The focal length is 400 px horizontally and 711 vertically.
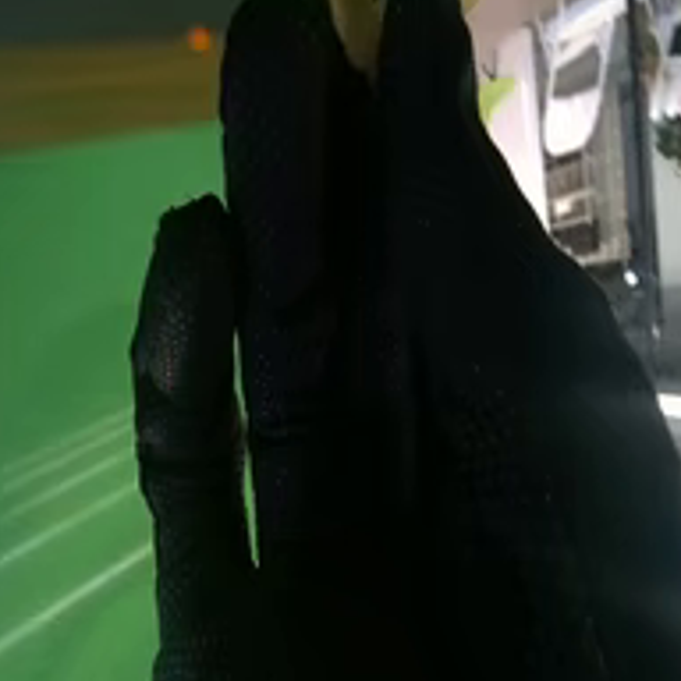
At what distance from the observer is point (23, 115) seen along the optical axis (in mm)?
282

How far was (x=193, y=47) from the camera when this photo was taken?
0.28m

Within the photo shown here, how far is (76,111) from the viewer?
30.2cm

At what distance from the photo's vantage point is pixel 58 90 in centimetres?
27.3

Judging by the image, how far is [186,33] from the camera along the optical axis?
26.9cm

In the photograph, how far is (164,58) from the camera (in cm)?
28.4
